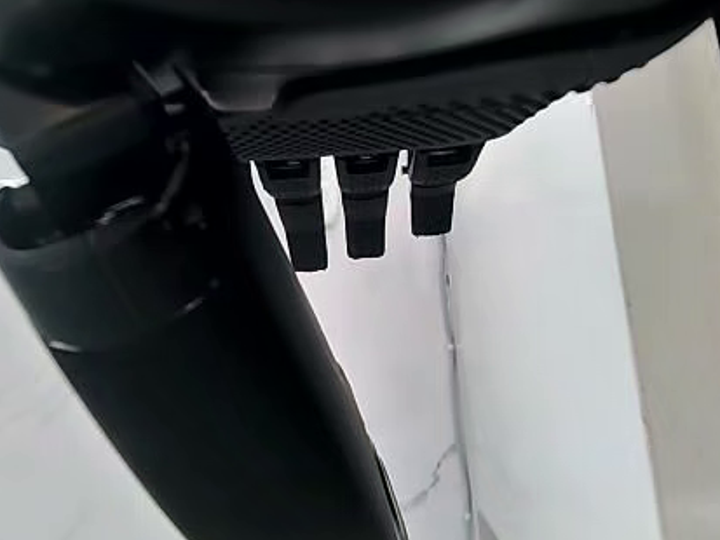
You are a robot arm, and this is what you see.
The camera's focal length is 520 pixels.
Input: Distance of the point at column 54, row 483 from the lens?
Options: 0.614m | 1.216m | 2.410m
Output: 0.614m
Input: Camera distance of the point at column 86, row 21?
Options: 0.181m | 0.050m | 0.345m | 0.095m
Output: 0.050m
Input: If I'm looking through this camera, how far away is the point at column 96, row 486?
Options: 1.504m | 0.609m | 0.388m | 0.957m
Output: 0.609m
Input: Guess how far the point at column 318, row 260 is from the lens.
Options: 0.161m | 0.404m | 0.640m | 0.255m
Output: 0.161m
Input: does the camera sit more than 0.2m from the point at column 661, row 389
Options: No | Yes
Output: No
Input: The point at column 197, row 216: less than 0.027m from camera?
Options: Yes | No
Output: No
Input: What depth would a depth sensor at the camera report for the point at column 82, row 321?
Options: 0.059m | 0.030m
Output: 0.059m
